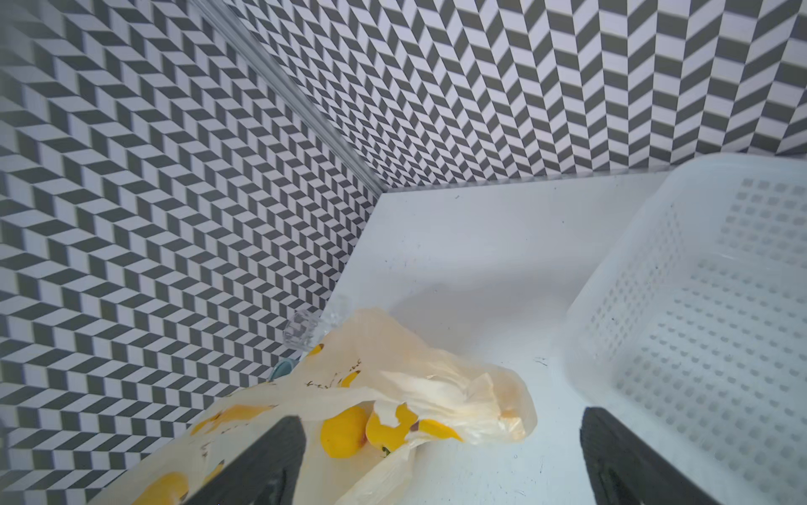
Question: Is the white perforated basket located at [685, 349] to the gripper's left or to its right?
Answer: Right!

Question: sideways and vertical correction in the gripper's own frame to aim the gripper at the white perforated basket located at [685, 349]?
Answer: The alignment correction needed for the white perforated basket located at [685, 349] in gripper coordinates is 278 millimetres to the right and 124 millimetres down.

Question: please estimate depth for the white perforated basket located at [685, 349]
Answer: The camera is 297 millimetres from the white perforated basket located at [685, 349].

